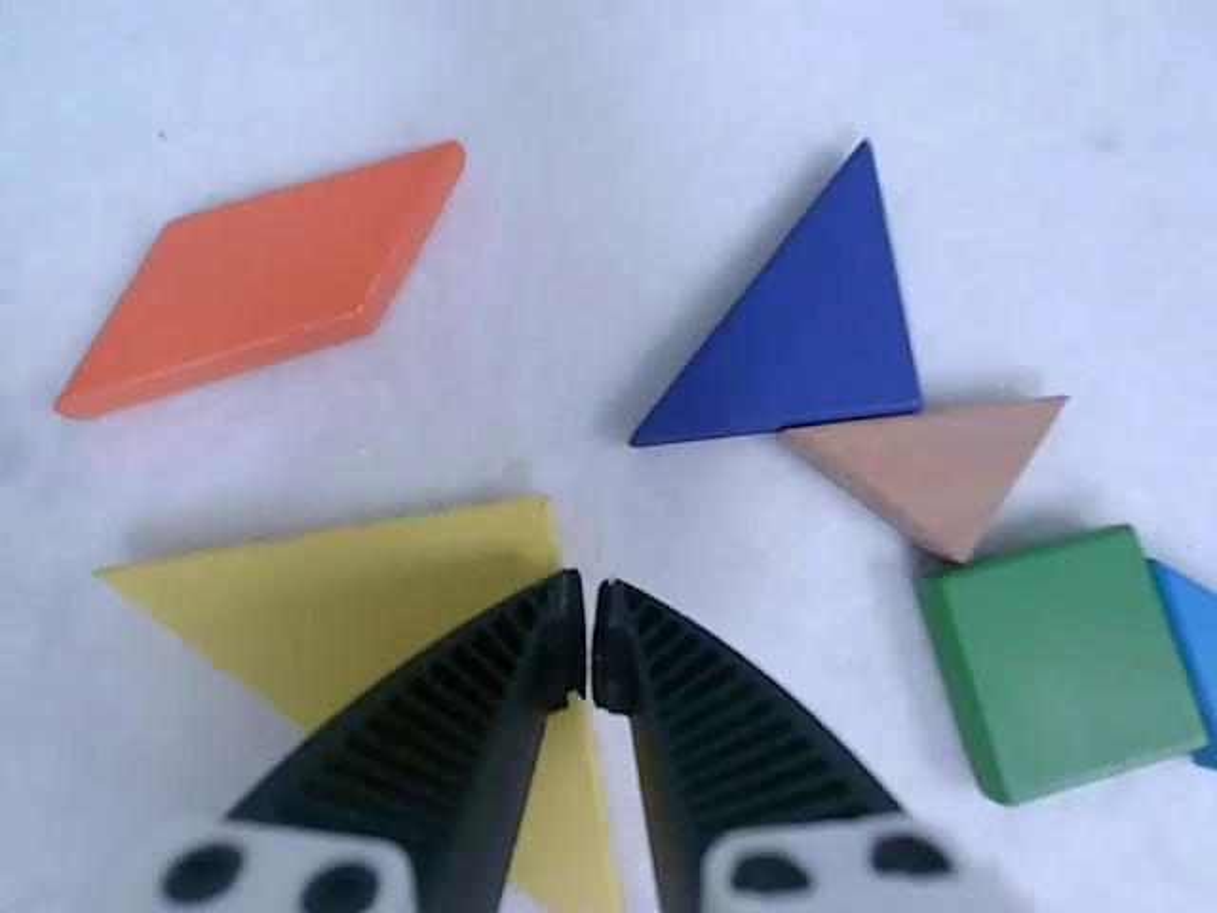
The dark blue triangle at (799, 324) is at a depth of 148 mm.
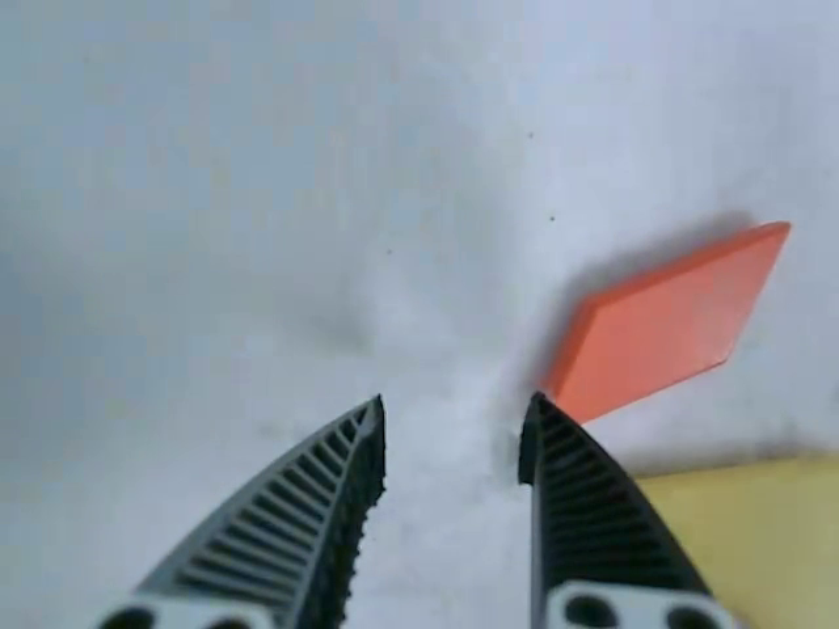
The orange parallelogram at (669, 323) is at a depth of 134 mm.
